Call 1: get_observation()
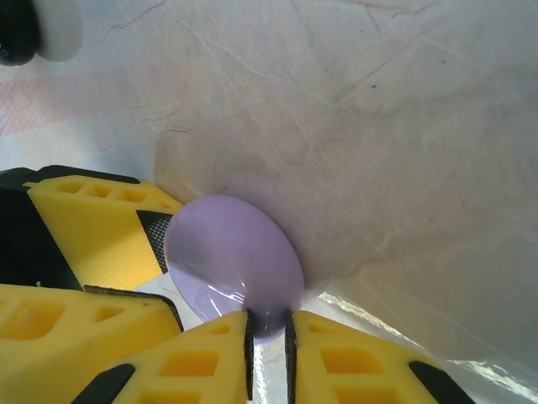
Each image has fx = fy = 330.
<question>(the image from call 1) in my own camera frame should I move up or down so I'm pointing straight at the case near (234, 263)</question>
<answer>Up.</answer>
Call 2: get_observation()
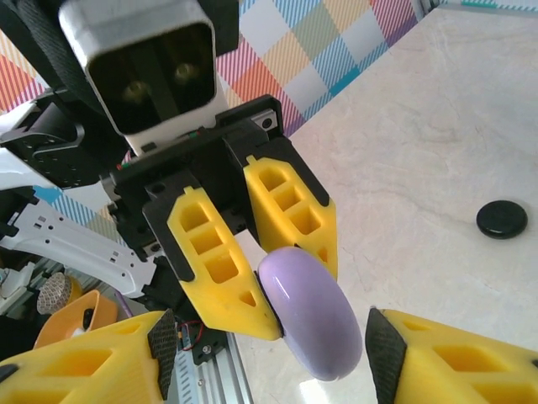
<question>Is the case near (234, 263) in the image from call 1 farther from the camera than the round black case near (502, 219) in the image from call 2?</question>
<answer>Nope.</answer>
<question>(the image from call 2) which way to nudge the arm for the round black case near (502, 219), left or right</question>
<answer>Right.</answer>
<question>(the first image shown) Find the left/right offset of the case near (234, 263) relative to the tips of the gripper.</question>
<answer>Left by 0.010 m.</answer>
